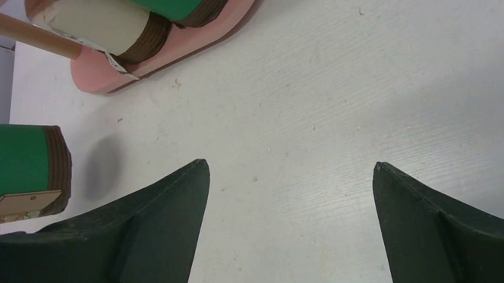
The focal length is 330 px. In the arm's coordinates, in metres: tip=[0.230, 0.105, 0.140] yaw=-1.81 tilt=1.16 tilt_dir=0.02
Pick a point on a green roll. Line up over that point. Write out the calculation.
Green roll: at (23, 150)
Spot straight below the gripper: (381, 181)
Error right in the image ≈ -0.376 m
Error up in the image ≈ 0.039 m
Image right, in the arm's axes = (cos(yaw), sin(yaw)) = (cos(-1.81), sin(-1.81)) = (-0.237, -0.972)
Image up, in the arm's axes = (-sin(yaw), cos(yaw)) = (0.972, -0.237)
Move = error right × image right + error up × image up = -0.376 × (-0.237, -0.972) + 0.039 × (0.972, -0.237) = (0.127, 0.356) m
Target = tip + move = (0.230, 0.105) + (0.127, 0.356) = (0.357, 0.461) m
Distance to move = √(0.127² + 0.356²) = 0.378 m
Lined up before moving (within 0.02 m)? 0.378 ≥ 0.02, so no
